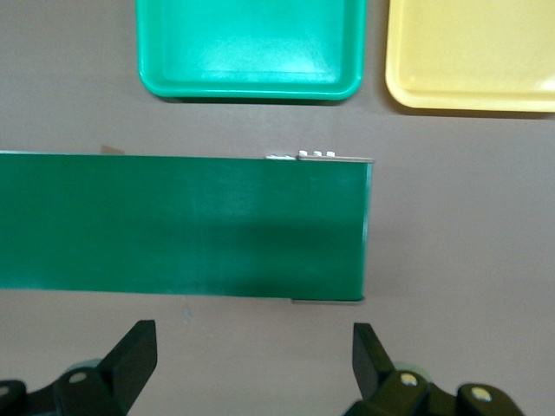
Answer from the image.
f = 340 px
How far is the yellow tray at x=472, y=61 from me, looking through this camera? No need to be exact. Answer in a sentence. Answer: The yellow tray at x=472, y=61 sits about 39 cm away.
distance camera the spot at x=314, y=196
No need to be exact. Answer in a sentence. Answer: The spot at x=314, y=196 sits about 35 cm away.
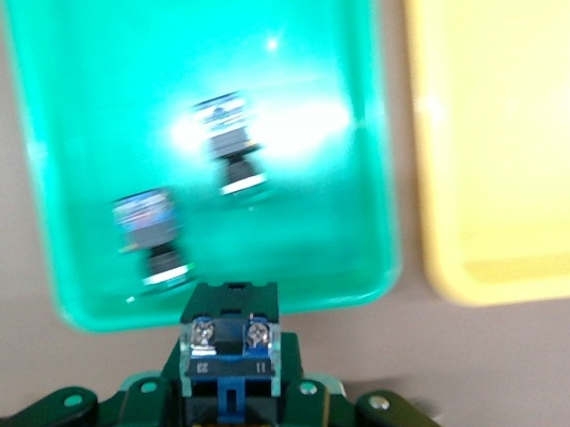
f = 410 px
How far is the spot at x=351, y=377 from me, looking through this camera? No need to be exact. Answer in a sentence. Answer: The spot at x=351, y=377 sits about 34 cm away.
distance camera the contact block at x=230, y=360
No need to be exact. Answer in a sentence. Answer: The contact block at x=230, y=360 sits about 11 cm away.
